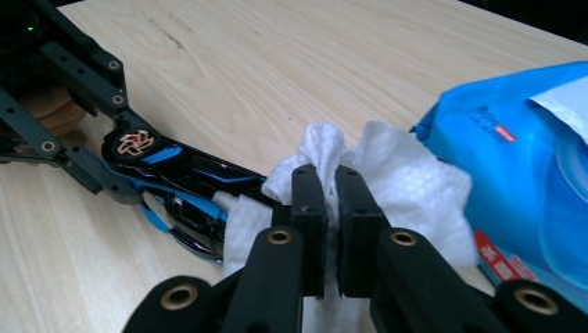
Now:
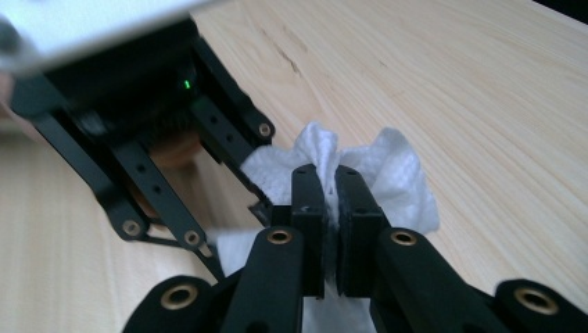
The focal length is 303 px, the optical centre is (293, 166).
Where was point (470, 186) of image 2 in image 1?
[321, 109]
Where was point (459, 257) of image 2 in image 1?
hidden
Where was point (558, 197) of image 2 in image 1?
[386, 106]
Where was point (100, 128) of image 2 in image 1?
moved
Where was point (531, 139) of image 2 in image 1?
[371, 71]
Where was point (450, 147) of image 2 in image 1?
[308, 85]
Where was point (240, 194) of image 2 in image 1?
hidden
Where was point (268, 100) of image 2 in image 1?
[155, 73]
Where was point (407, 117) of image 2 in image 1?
[274, 69]
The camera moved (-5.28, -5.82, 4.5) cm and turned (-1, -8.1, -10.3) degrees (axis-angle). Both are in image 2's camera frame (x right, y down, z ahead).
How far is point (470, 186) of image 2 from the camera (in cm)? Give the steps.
Match in image 1: (321, 109)
Lens distortion: small
With the camera's turn undone = (321, 109) rotated by (1, 8.1, 10.3) degrees = (376, 112)
Disparity in x = 376 - 470 = -94 px
Pixels from centre = 376 - 293 = 83 px
Depth = (focal length * move right - pixels from centre * move ahead) / disparity = (303 * (-5.28) - 83 * 4.5) / (-94) = (-1599.84 - 373.5) / (-94) = -1973.34 / (-94) = 21.0 cm
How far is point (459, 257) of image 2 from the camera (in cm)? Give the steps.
Match in image 1: hidden, so can't triangulate
Estimated depth ~ 17.5 cm
